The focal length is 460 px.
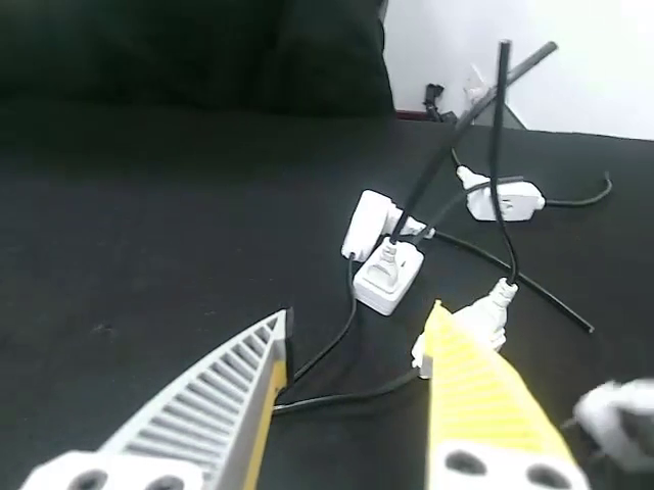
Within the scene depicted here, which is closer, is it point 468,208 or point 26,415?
point 26,415

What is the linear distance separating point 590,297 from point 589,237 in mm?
70

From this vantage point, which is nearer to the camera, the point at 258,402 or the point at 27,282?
the point at 258,402

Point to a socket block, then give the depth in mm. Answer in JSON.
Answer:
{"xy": [388, 279], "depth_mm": 282}

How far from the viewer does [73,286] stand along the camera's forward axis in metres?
0.28

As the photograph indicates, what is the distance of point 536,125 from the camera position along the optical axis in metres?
1.10

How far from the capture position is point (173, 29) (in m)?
0.41

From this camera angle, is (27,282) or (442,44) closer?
(27,282)

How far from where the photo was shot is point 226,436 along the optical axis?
0.08m

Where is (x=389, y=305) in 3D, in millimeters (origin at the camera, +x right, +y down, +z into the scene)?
(46, 41, 289)

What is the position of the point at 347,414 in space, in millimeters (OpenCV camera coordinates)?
(17, 93, 247)

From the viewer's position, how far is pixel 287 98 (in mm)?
476

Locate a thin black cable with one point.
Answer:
[341,393]

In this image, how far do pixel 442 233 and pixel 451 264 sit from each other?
2.8 centimetres

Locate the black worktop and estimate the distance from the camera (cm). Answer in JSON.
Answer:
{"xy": [154, 226], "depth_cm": 32.4}

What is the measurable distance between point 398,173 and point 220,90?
0.19 m

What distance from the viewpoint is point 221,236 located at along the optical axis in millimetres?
326

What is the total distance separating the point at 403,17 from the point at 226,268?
138.8 centimetres

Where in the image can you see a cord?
(505, 200)

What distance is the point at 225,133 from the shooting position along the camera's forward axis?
0.42 m

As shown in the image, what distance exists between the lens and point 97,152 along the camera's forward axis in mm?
374
